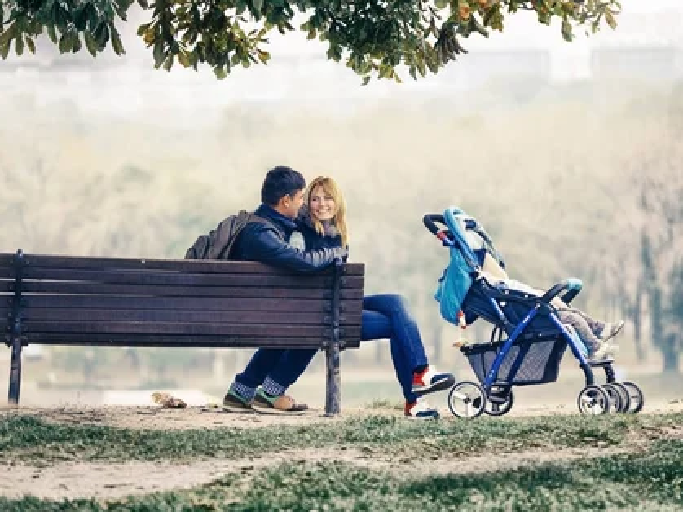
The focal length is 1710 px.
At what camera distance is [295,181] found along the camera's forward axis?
43.3 ft

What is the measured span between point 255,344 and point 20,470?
10.8ft

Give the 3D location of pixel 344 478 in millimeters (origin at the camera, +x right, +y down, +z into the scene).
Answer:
(18, 1196, 9177)

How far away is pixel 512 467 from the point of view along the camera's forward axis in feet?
31.4

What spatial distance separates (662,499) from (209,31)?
7.65 metres

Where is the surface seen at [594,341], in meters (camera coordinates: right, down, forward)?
(1.86, 0.63, 12.55)

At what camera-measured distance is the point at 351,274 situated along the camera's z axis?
13.1m

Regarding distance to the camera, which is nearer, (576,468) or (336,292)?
(576,468)

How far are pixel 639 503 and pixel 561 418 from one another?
11.2ft

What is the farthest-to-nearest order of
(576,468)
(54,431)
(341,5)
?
(341,5) > (54,431) > (576,468)

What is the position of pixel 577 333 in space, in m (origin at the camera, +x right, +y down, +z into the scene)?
(1.75, 0.57, 12.64)

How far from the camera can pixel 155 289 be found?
13.1 metres

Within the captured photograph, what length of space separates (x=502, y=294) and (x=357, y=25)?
339cm

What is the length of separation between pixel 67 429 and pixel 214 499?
10.9 feet

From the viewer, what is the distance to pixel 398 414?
13.6m

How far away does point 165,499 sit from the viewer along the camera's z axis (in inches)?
340

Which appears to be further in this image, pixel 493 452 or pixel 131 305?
pixel 131 305

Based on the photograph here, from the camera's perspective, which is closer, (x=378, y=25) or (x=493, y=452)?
(x=493, y=452)

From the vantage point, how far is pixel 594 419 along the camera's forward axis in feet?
38.8

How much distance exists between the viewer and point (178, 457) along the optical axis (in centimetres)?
1046

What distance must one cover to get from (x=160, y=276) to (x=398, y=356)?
1.92 m

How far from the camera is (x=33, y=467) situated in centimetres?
1020

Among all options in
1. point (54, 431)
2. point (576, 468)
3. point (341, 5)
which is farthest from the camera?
point (341, 5)
